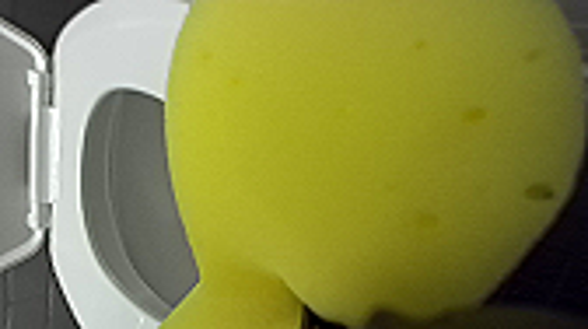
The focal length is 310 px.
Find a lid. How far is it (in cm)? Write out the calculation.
Pixel: (26, 211)
Opposite edges: (24, 36), (24, 257)
Size in pixels = 257 - 36 = 221 px
True size ~ 28.8 cm
Depth = focal length * true size / size in pixels = 310 * 28.8 / 221 = 40.4 cm
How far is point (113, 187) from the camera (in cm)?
42.0
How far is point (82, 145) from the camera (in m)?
0.372
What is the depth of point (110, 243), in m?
0.398
